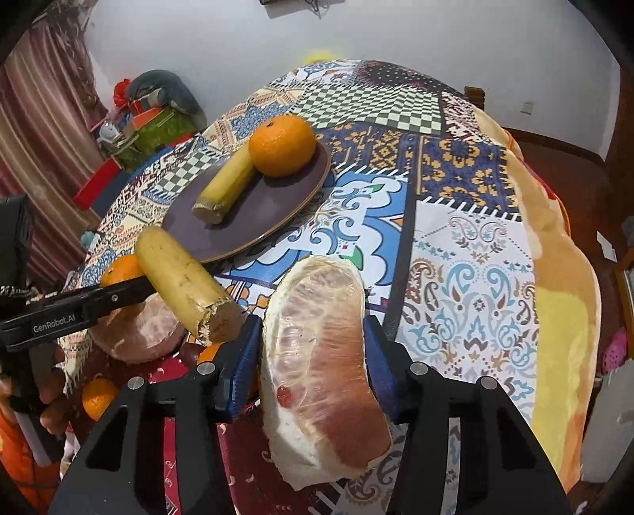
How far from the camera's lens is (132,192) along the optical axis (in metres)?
0.371

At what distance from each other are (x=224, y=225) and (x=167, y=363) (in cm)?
13.1

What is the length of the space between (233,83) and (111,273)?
1.556 m

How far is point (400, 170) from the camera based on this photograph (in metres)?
0.203

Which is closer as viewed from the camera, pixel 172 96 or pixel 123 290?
pixel 123 290

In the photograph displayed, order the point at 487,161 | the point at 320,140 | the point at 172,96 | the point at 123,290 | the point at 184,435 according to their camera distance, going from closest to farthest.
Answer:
1. the point at 184,435
2. the point at 123,290
3. the point at 487,161
4. the point at 320,140
5. the point at 172,96

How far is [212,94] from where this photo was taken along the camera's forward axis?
125.0 centimetres

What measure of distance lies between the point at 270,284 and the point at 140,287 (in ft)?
0.341

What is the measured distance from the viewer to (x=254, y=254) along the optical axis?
178mm

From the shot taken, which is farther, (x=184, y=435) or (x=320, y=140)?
(x=320, y=140)

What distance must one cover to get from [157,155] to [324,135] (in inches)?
40.23

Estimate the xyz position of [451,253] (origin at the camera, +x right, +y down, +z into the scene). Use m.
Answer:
(0.096, -0.006, 0.147)

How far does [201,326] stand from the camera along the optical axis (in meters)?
0.123

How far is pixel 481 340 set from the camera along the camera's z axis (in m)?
0.112

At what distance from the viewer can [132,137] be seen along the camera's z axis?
1104 millimetres

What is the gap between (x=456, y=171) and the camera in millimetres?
195

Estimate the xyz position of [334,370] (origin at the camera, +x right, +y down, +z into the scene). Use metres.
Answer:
(0.011, 0.047, 0.100)
